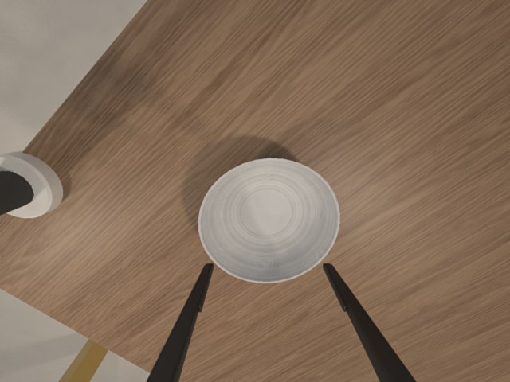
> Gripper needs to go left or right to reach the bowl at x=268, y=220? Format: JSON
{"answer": "right"}
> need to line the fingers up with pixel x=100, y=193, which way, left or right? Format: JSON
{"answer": "left"}
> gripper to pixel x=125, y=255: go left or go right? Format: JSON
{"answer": "left"}
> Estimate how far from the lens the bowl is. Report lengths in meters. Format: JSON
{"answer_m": 0.310}
